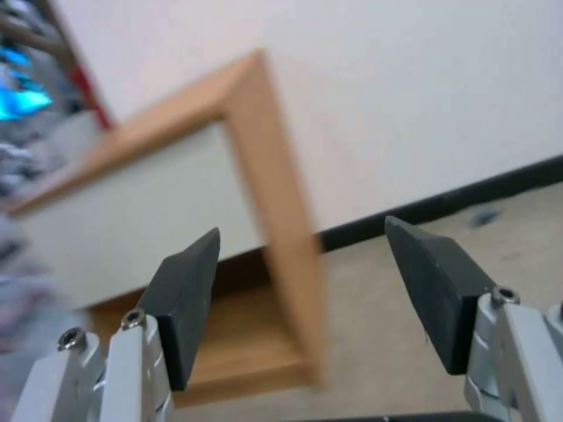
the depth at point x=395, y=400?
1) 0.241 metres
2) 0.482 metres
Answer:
2)
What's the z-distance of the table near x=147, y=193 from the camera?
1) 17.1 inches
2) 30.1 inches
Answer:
1)
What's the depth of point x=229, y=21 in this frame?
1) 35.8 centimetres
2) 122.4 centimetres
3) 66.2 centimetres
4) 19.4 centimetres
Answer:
3)
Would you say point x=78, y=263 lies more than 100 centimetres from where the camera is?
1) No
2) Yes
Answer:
1)
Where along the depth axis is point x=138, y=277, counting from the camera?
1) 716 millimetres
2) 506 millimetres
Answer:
2)
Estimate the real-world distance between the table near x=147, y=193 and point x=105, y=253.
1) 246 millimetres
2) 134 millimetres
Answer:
2)
